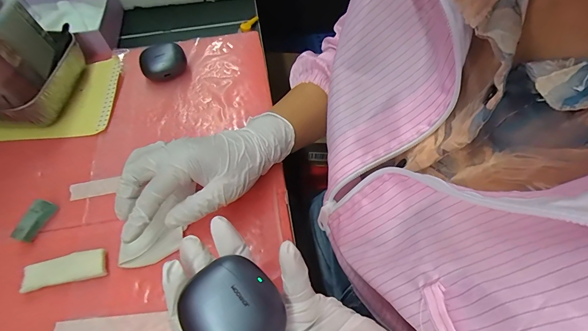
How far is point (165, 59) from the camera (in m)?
0.393
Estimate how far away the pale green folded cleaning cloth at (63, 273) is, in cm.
28.0
